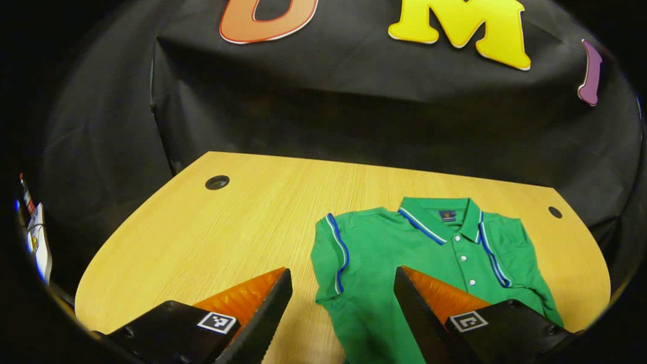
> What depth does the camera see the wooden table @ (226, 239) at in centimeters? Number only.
26.4
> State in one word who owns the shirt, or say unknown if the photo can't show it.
Unknown
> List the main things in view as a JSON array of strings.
["polo shirt", "table", "black cloth backdrop", "colourful cut-out characters", "gripper fingers"]
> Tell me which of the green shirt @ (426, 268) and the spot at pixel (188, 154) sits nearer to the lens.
green shirt @ (426, 268)
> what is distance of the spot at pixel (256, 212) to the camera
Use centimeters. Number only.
31.4
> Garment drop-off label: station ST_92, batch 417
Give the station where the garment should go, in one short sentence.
The garment should go to station ST_92.
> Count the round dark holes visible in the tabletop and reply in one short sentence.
There are two round dark holes visible in the tabletop.
